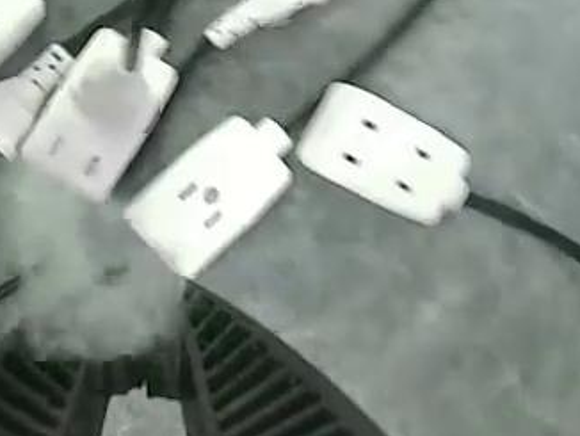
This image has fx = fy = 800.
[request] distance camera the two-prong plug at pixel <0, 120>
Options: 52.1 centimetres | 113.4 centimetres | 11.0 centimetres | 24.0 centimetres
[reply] 24.0 centimetres
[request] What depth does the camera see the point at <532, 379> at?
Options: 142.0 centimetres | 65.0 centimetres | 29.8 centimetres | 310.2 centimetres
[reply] 29.8 centimetres
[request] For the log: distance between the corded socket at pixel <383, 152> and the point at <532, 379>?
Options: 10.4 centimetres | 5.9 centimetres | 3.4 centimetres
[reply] 10.4 centimetres
